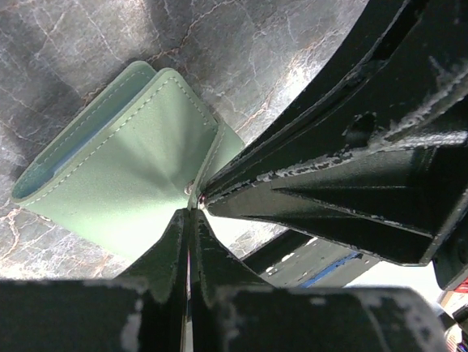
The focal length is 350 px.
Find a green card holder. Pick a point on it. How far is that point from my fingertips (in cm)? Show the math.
Where the fingertips would meet: pixel (189, 217), depth ≈ 14.9 cm
Green card holder: pixel (139, 150), depth ≈ 13.7 cm
Ahead = object depth - fingertip depth = 13.7 - 14.9 = -1.2 cm
Right of the fingertips ≈ -1.9 cm
Down from the fingertips ≈ -2.8 cm
Total distance = √(ahead² + right² + down²) = √((-1.2)² + (-1.9)² + (-2.8)²) = 3.6 cm
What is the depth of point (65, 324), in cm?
3.1
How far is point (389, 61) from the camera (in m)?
0.076
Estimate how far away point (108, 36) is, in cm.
12.3
